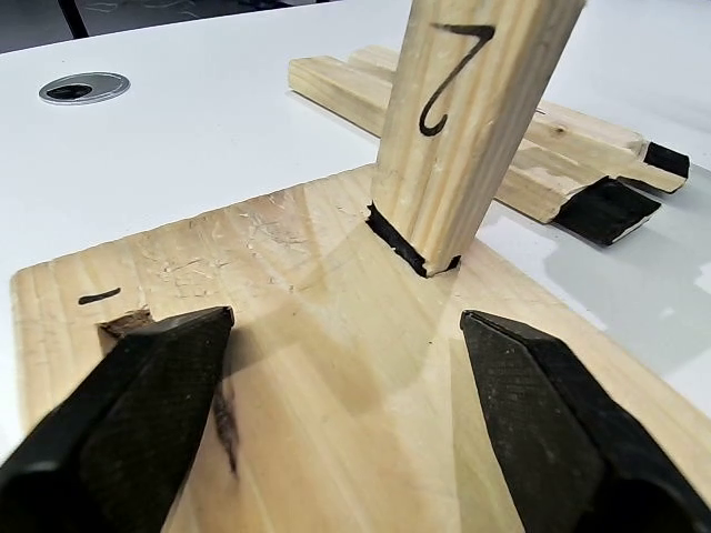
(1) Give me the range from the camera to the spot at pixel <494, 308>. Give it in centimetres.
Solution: 11.3
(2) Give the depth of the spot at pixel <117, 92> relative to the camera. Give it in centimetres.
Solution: 24.2
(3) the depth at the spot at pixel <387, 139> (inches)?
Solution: 4.7
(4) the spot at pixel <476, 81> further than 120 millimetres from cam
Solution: no
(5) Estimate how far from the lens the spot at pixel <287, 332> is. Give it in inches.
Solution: 4.0
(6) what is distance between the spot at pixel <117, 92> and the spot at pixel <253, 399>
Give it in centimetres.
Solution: 27.1
